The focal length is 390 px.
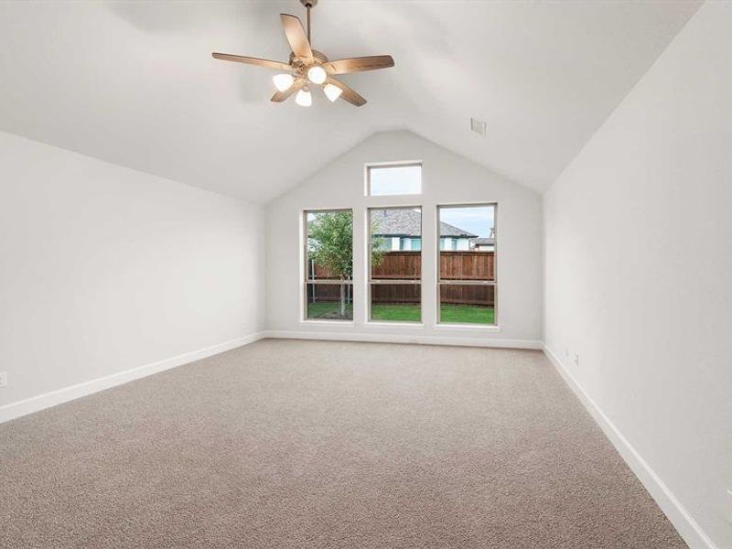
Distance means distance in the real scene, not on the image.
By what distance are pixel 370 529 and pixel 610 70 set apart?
2.67 meters

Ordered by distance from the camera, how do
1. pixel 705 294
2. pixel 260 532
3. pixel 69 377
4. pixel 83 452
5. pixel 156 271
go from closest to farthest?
pixel 705 294 < pixel 260 532 < pixel 83 452 < pixel 69 377 < pixel 156 271

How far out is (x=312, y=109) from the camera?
466 centimetres

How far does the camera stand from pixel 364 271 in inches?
249

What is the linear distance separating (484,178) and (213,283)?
13.6 feet

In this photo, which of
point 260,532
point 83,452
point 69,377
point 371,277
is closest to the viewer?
point 260,532

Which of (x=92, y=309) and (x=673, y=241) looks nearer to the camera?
(x=673, y=241)

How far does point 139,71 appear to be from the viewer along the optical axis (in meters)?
3.19

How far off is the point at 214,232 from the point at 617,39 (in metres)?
5.01

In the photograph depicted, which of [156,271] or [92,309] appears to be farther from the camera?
[156,271]

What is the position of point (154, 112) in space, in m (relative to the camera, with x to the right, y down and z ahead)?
(-1.90, -1.47, 3.68)

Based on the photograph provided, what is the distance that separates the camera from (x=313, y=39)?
3.33 m

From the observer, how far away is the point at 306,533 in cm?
171

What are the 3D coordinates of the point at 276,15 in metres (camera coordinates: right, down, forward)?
(-0.67, -2.00, 3.06)

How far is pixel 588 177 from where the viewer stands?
305 centimetres

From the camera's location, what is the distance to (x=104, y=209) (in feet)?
13.3

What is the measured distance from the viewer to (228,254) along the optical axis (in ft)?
19.2

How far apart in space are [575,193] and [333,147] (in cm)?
358

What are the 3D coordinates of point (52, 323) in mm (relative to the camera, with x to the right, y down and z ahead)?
(-2692, 423, 3590)

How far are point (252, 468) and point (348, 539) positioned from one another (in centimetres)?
87

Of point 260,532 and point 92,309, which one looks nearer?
point 260,532

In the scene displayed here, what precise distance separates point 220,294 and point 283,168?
2008mm

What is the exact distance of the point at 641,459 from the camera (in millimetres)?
2001
